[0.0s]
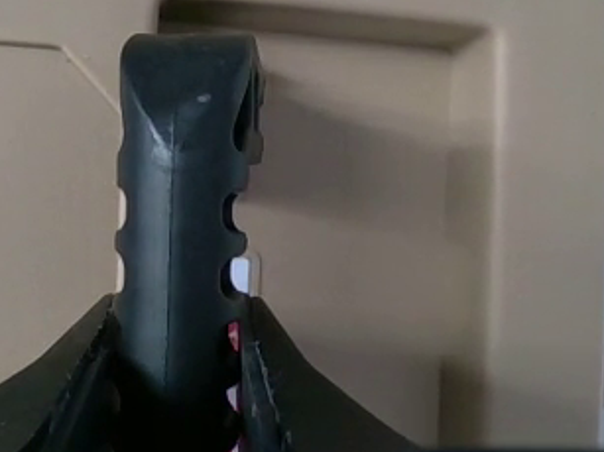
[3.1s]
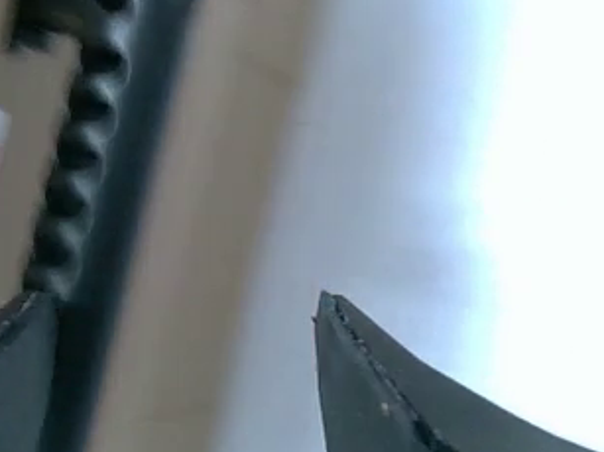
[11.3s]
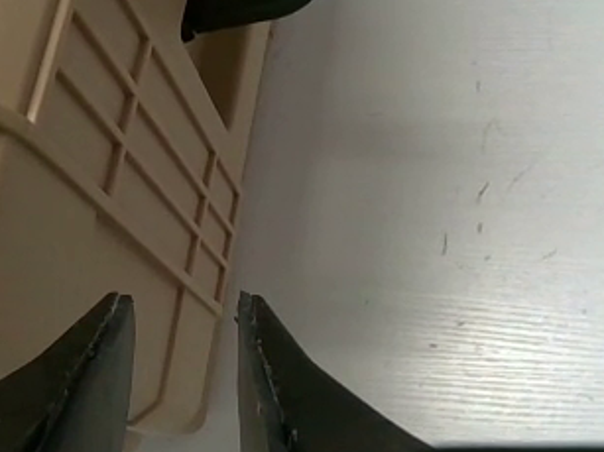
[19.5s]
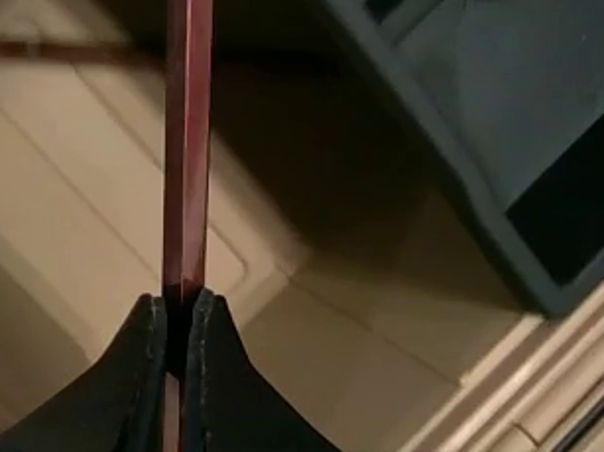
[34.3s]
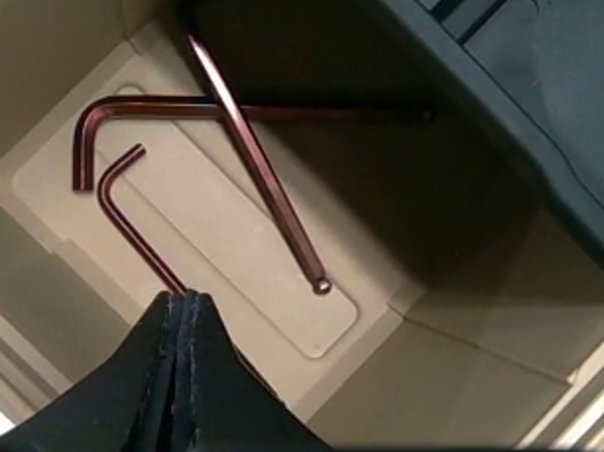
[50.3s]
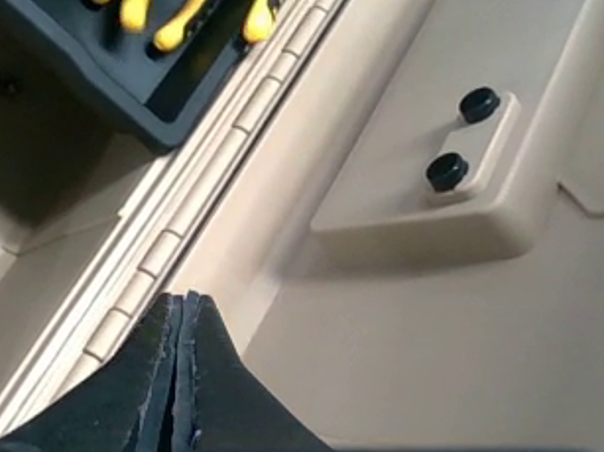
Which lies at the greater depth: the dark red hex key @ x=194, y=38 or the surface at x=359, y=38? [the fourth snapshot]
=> The surface at x=359, y=38.
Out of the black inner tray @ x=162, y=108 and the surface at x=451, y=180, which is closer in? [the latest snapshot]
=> The surface at x=451, y=180.
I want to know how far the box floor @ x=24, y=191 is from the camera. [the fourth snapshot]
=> 345mm.
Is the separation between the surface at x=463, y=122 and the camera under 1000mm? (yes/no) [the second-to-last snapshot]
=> Yes.
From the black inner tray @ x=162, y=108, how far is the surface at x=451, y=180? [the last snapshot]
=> 157mm.
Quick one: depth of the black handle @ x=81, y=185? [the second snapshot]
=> 175mm.
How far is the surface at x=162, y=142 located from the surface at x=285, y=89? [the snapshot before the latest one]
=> 67mm.
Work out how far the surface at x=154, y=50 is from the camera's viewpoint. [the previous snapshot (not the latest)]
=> 373mm.
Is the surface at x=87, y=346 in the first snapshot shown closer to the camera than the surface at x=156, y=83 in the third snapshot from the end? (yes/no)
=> Yes.
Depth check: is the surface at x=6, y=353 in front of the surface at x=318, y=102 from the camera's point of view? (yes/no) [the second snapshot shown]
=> Yes.
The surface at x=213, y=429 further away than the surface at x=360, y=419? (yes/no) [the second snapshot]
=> Yes.
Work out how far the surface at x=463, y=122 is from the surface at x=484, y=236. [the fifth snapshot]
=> 60mm.
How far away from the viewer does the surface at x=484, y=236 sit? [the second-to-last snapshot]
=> 385mm.
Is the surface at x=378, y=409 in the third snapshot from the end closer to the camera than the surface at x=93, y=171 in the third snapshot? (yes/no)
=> No.
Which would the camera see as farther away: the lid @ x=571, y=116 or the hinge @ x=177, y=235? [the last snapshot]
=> The hinge.
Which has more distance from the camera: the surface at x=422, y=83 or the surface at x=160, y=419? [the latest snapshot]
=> The surface at x=422, y=83.
